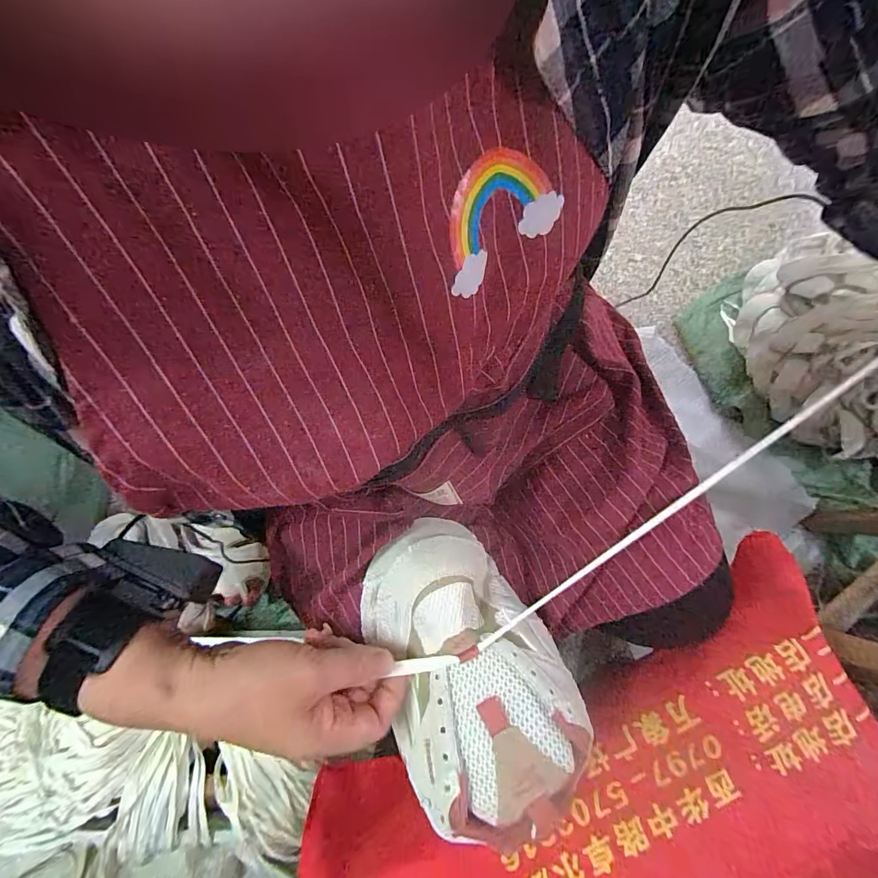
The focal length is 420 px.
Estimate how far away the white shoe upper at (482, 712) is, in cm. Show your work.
Edge pixels: (411, 524), (543, 833)
Actual size ≈ 24.7 cm
Apparent size = √((543 - 411)² + (833 - 524)²) = 336 px
Distance from the camera = focal length × actual size / apparent size = 420 × 24.7 / 336 = 30.9 cm
